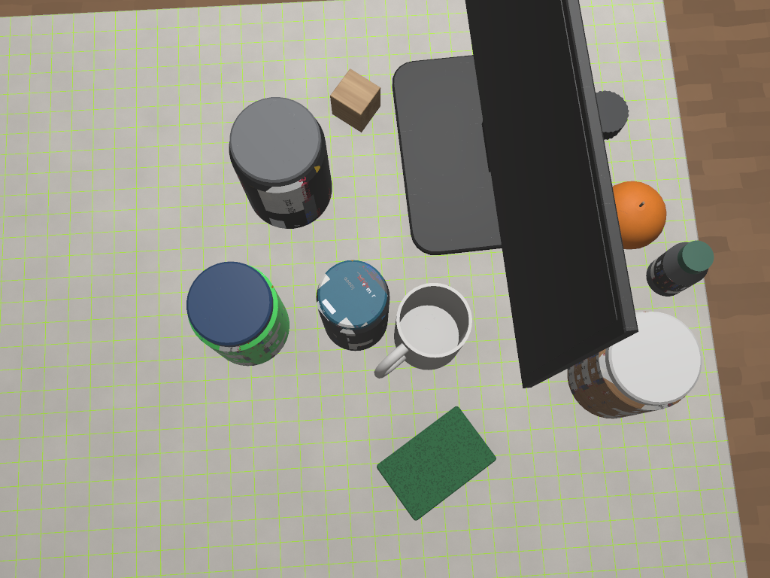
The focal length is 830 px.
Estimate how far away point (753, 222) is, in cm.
169.8
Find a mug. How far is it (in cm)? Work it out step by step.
Pixel: (428, 329)
Edge pixels: (395, 325), (459, 349)
Size in the image = sqrt((459 - 395)^2 + (349 - 325)^2) = 68 px
Actual size: about 7.0 cm
Depth = focal length * actual size / size in the image = 830 * 7.0 / 68 = 85.4 cm
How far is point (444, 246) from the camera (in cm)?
87.0
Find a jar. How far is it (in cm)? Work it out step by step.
Pixel: (281, 162)
Edge pixels: (241, 182), (325, 142)
Size in the image = sqrt((325 - 241)^2 + (182 - 142)^2) = 93 px
Actual size: about 8.6 cm
Depth = focal length * actual size / size in the image = 830 * 8.6 / 93 = 76.8 cm
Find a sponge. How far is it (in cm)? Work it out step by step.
Pixel: (436, 463)
Edge pixels: (395, 493), (477, 432)
Size in the image = sqrt((477 - 395)^2 + (493 - 432)^2) = 102 px
Actual size: about 9.7 cm
Depth = focal length * actual size / size in the image = 830 * 9.7 / 102 = 78.9 cm
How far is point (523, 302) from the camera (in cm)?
72.8
